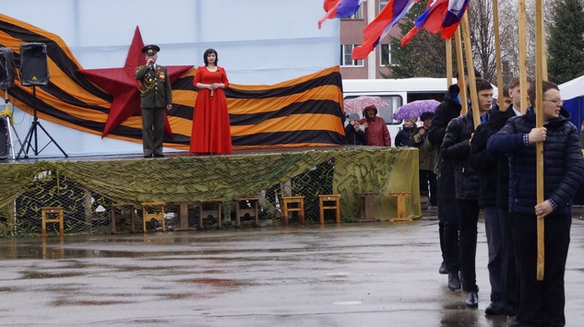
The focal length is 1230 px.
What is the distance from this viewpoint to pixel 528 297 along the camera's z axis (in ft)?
27.0

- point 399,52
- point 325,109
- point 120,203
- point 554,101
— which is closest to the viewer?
point 554,101

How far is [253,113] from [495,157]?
1379 centimetres

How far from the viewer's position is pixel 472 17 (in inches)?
1818

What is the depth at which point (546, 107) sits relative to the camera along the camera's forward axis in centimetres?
825

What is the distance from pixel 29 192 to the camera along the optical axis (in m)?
19.0

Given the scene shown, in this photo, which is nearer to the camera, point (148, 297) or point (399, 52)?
point (148, 297)

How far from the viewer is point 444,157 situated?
33.6 ft

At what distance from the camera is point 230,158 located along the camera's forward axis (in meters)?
19.4

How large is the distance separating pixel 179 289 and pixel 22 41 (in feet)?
38.7

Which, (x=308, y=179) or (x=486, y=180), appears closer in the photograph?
(x=486, y=180)

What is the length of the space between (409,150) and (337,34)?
3720 millimetres

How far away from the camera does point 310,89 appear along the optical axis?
905 inches

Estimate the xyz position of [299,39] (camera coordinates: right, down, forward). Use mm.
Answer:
(138, -2339, 23112)

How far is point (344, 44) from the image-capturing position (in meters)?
77.7

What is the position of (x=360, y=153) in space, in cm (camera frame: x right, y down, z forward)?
(111, -16, 2002)

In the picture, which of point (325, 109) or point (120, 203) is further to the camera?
point (325, 109)

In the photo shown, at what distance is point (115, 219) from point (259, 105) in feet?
15.3

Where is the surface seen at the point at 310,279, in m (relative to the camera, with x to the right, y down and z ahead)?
(0.18, 1.12, 11.94)

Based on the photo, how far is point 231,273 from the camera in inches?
501

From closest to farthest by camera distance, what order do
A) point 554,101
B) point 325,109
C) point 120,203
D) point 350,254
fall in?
1. point 554,101
2. point 350,254
3. point 120,203
4. point 325,109

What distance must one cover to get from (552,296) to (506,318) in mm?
1143

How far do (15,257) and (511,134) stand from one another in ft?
28.2
